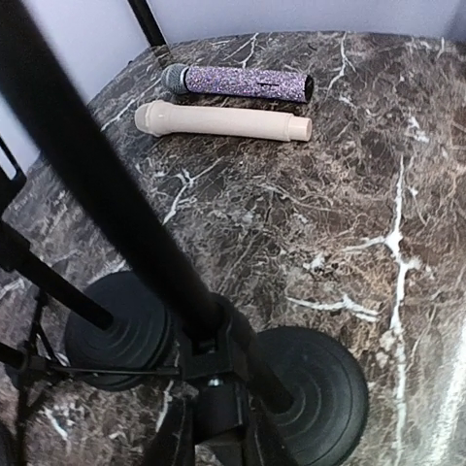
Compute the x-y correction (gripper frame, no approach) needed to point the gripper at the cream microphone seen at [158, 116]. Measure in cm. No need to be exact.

left 7 / up 6

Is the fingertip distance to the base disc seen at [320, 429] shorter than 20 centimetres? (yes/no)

yes

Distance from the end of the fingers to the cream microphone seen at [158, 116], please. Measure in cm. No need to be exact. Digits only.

38

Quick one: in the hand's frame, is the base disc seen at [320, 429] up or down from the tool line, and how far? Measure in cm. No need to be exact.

down 10

